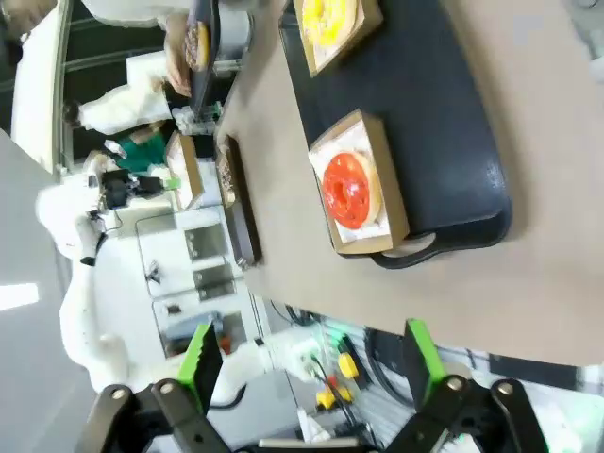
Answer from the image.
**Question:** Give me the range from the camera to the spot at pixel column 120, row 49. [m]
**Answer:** Roughly 3.813 meters from the viewpoint.

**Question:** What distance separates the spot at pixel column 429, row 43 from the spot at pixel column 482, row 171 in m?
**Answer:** roughly 0.126 meters

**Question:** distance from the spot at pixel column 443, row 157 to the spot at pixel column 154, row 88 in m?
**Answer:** Roughly 2.303 meters.

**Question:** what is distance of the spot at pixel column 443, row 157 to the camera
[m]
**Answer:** Looks like 0.287 meters.

